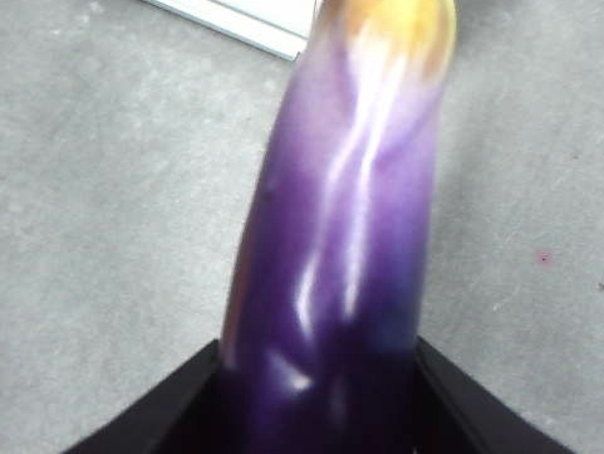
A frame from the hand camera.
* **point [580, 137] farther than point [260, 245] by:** 27 cm
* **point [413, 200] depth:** 10 cm
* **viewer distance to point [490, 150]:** 36 cm
